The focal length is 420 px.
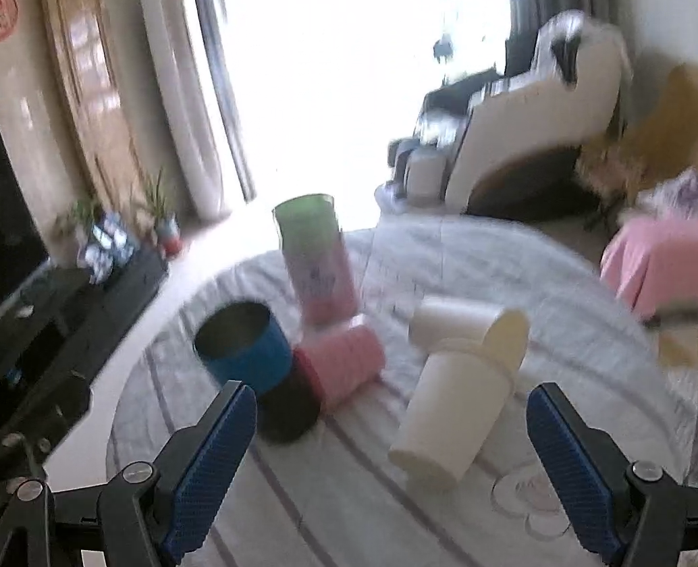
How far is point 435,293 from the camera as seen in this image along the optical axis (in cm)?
45.5

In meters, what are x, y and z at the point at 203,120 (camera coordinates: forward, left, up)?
(2.465, 0.970, 1.053)

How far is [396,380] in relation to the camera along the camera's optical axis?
36.1 cm

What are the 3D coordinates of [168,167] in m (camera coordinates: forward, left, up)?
(2.634, 1.270, 0.793)

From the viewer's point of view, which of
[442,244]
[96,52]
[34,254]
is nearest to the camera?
[442,244]

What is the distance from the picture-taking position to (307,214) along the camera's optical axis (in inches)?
15.12

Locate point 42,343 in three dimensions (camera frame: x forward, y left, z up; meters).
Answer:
(1.330, 1.240, -0.240)

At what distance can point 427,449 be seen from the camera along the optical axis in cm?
24.0

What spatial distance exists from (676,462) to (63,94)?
99.35 inches

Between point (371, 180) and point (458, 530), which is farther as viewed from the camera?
point (371, 180)

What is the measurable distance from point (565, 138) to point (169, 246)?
7.392 feet

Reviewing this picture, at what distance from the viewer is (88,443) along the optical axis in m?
1.252

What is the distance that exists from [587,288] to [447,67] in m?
2.077

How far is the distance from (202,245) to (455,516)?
246.9 centimetres

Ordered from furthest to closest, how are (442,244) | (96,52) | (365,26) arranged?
(365,26), (96,52), (442,244)

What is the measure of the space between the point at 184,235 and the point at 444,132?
180.0cm

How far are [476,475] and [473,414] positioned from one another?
53mm

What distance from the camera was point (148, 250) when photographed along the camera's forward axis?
204.7 centimetres

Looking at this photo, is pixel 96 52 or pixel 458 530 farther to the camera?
pixel 96 52

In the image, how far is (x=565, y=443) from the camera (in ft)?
0.268

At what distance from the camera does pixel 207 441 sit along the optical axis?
0.088 m

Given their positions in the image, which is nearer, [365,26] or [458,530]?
[458,530]

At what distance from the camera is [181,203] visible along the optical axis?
2814 mm
